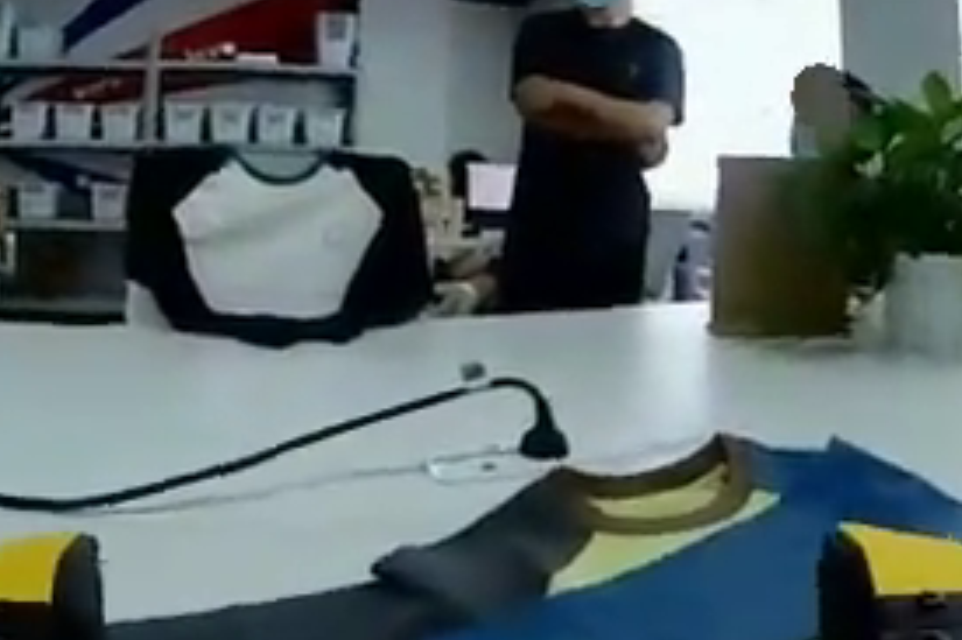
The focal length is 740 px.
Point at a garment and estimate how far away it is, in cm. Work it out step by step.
Location: (316, 257)
Endpoints: (125, 241), (426, 254)
Size in the image = sqrt((426 - 125)^2 + (254 - 241)^2) = 301 px
Actual size ≈ 46.0 cm
Distance from the camera = focal length * actual size / size in the image = 740 * 46.0 / 301 = 113.1 cm
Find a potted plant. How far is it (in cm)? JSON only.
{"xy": [939, 187], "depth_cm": 79.5}
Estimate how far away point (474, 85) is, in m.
5.40
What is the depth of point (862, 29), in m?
2.71
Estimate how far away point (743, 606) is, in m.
0.27
